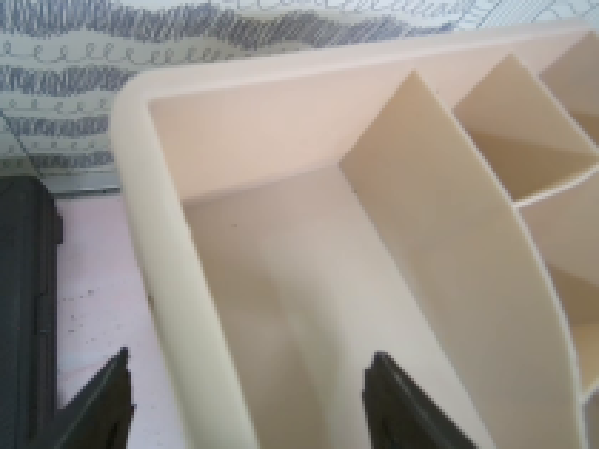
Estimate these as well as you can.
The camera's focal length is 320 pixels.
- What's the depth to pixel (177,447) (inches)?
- 10.8 inches
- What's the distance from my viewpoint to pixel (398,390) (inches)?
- 3.4 inches
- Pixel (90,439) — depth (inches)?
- 2.7 inches
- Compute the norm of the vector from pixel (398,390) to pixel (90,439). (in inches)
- 2.9 inches
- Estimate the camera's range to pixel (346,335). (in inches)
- 6.4 inches
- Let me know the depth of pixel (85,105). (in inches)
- 9.8 inches
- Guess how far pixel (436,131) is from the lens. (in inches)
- 5.3 inches
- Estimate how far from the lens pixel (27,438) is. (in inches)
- 7.6 inches
